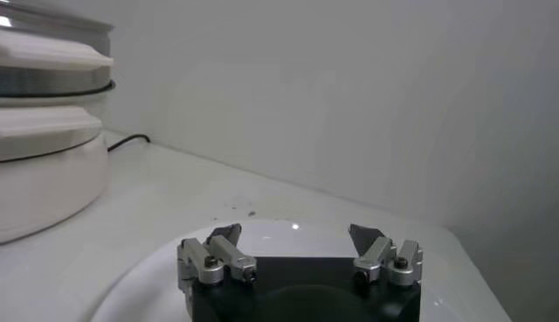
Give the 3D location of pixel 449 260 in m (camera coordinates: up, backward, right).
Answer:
(-0.147, -0.425, 0.250)

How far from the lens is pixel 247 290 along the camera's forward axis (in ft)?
0.430

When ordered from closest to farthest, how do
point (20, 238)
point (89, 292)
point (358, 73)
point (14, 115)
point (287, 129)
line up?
point (14, 115)
point (89, 292)
point (20, 238)
point (358, 73)
point (287, 129)

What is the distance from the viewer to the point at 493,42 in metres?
0.428

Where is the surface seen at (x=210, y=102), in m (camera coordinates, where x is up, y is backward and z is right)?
(0.118, -0.571, -0.145)

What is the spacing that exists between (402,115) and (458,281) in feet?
0.867

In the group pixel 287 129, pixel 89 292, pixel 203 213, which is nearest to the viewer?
pixel 89 292

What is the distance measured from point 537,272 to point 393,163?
0.328 metres

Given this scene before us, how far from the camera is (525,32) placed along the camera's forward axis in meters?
0.416

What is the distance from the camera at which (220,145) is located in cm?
59.2

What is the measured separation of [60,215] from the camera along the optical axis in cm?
31.8

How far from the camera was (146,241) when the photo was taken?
1.090 ft

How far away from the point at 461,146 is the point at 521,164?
0.315ft

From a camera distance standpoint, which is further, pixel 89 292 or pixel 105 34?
pixel 105 34

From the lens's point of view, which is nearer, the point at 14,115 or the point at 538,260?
the point at 14,115

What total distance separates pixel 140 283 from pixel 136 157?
35.5 centimetres

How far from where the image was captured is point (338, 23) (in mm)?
472

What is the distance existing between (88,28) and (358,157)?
0.433 metres

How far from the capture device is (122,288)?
0.785ft

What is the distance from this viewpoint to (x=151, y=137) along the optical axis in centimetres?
63.0

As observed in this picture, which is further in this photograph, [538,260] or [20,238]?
[538,260]

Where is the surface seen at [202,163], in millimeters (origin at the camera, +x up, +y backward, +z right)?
(-2, -585, -165)

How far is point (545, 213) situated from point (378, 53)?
394 mm
